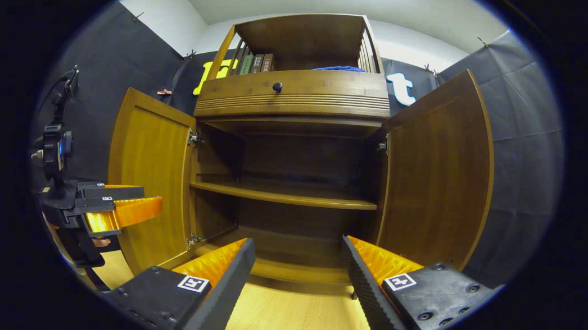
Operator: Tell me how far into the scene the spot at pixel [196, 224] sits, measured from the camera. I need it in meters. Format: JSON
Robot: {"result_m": 0.482}
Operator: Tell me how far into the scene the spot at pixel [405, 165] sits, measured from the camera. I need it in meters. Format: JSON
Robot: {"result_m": 0.287}
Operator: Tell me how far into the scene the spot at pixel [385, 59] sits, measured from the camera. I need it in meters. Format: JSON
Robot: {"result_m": 0.965}
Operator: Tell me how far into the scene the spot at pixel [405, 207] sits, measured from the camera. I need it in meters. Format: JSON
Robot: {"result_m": 0.270}
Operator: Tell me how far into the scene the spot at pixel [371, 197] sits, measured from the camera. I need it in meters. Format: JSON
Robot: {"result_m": 0.437}
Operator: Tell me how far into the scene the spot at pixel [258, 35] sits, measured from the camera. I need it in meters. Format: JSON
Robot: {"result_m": 0.626}
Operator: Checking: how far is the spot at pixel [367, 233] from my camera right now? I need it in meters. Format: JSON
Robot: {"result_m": 0.432}
